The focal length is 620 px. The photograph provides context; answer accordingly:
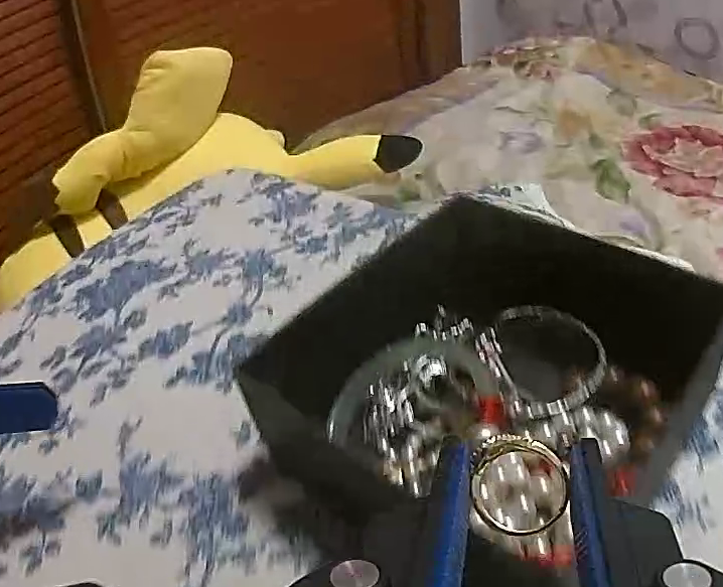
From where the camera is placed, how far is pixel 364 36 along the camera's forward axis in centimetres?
118.6

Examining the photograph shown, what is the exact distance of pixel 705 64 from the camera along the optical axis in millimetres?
1682

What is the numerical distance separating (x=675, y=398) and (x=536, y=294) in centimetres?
7.1

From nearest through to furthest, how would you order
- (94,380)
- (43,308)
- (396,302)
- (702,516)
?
(702,516) < (396,302) < (94,380) < (43,308)

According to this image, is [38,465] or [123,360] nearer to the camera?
[38,465]

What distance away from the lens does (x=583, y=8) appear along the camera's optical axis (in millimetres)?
1877

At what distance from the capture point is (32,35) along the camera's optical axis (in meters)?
0.74

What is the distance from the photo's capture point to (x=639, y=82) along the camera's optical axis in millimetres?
1149

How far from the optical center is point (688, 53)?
1702mm

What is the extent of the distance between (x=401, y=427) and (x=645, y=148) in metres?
0.92

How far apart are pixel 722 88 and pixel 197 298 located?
1237 mm

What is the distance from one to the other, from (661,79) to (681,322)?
46.24 inches

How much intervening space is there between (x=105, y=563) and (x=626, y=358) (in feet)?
0.74

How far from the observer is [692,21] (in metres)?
1.64

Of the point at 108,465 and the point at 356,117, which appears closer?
the point at 108,465

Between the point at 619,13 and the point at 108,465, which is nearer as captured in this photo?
the point at 108,465

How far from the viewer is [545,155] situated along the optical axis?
96.8 centimetres

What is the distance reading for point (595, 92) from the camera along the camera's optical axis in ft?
3.70

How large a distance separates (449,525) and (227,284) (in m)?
0.27

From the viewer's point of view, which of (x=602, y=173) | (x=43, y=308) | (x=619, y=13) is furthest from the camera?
(x=619, y=13)

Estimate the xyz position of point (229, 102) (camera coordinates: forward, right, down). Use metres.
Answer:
(1.005, -0.235, -0.317)

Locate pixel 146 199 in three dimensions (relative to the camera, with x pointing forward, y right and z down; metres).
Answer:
(0.651, -0.241, -0.100)

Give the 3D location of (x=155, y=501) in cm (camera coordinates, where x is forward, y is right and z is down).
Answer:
(23.5, -8.8, 8.2)
